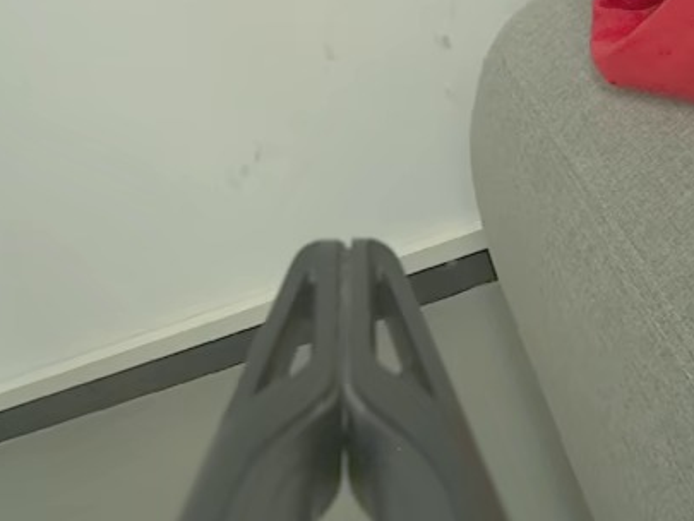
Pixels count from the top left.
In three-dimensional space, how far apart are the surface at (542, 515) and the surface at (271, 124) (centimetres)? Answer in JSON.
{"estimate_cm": 37.3}
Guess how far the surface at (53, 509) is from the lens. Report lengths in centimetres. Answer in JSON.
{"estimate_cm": 78.6}
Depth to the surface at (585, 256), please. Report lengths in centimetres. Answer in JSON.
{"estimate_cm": 35.3}
